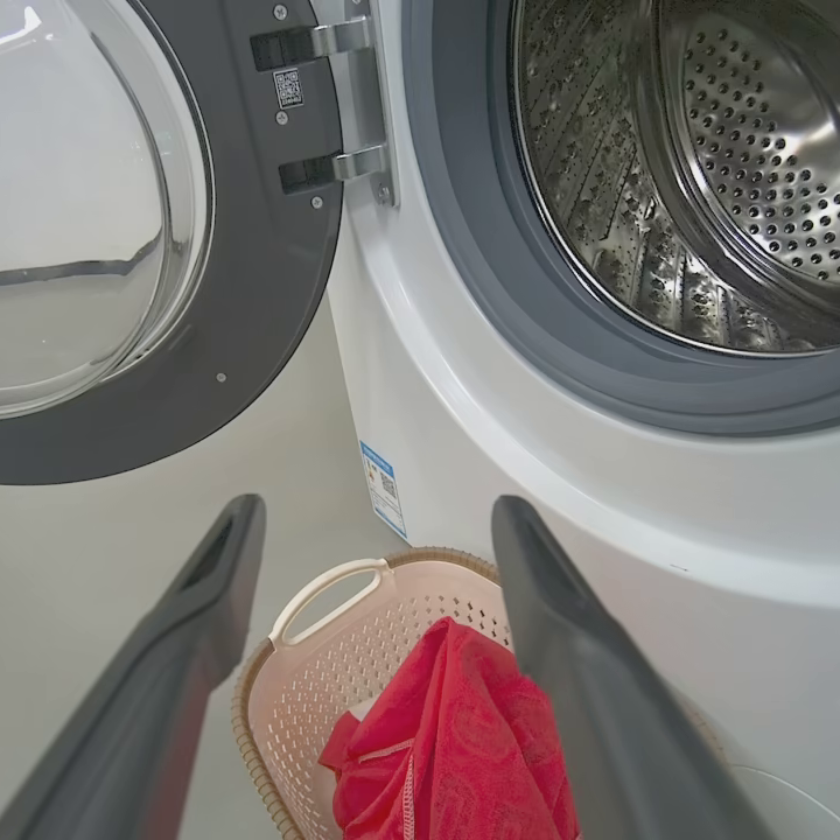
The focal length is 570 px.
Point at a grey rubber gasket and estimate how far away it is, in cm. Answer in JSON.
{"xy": [684, 389], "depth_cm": 26.7}
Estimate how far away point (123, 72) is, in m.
0.301
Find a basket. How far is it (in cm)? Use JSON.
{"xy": [316, 672], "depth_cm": 42.8}
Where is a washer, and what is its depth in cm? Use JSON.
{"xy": [705, 249], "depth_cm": 50.9}
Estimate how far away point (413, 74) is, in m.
0.319
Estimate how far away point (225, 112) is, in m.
0.332
